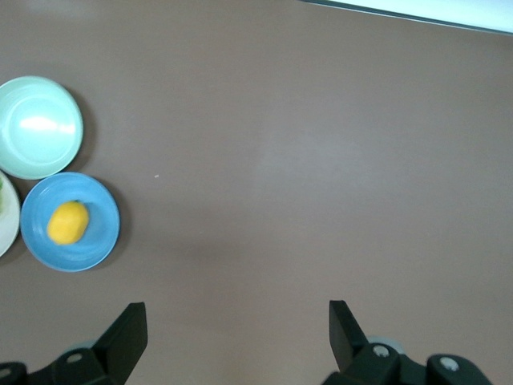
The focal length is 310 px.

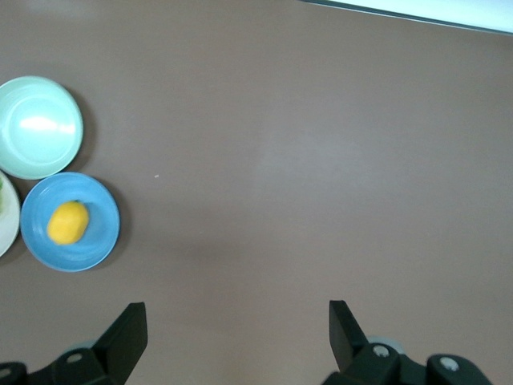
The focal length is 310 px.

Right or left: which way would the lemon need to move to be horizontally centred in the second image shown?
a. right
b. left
a. right
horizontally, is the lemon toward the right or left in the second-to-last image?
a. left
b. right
a. left
